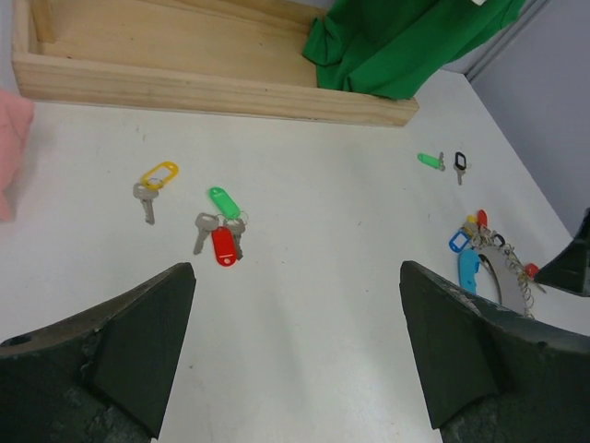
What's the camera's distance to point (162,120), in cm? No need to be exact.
About 45 centimeters.
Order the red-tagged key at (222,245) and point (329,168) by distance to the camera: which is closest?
the red-tagged key at (222,245)
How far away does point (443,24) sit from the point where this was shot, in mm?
Approximately 508 millimeters.
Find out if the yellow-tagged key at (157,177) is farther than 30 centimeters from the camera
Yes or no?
yes
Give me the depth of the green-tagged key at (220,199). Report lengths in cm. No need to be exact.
The green-tagged key at (220,199) sits about 42 centimeters away.
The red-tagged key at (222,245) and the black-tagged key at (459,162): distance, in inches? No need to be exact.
The distance is about 20 inches.
